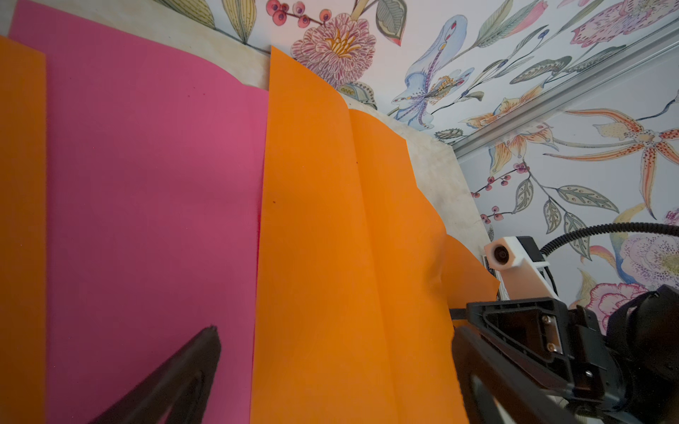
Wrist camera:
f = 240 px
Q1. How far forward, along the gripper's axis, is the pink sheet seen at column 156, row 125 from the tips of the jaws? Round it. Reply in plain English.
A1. Moving straight along its axis, the tool tip reaches the level of the pink sheet seen at column 156, row 125 after 7 cm.

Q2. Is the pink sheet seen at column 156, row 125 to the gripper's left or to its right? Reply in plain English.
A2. To grasp the pink sheet seen at column 156, row 125, the jaws have to slide left.

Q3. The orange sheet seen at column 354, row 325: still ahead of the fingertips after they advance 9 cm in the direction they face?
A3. no

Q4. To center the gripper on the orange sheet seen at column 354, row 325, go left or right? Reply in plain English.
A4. To bring the tool in line with the orange sheet seen at column 354, row 325, nudge it right.

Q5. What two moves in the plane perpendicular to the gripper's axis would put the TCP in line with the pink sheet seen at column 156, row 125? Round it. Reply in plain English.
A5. Aligning the claw with the pink sheet seen at column 156, row 125 in the gripper frame takes 10 cm left and 7 cm up.

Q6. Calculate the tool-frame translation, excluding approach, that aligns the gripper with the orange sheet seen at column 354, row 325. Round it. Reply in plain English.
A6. In gripper coordinates, pointing the fingers straight at the orange sheet seen at column 354, row 325 calls for a shift of 1 cm right and 6 cm down.

